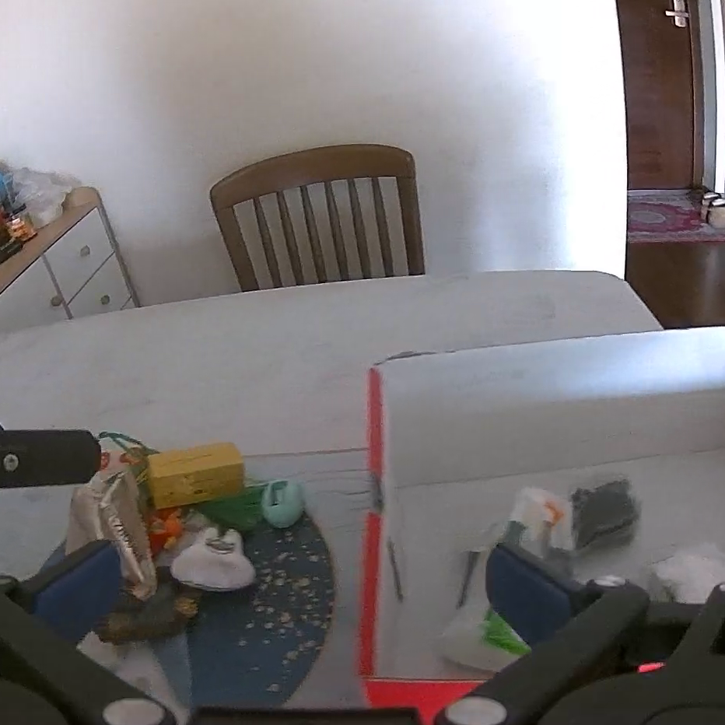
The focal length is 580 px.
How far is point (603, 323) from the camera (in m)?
0.51
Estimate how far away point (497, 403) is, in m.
0.36
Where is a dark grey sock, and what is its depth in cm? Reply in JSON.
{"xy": [604, 505], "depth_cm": 32.9}
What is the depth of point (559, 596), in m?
0.10
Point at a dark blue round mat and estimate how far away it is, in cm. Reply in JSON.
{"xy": [273, 598], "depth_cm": 35.9}
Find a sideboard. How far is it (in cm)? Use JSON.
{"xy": [63, 264], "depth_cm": 114.9}
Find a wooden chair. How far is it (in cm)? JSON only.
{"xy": [320, 217], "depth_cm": 124.0}
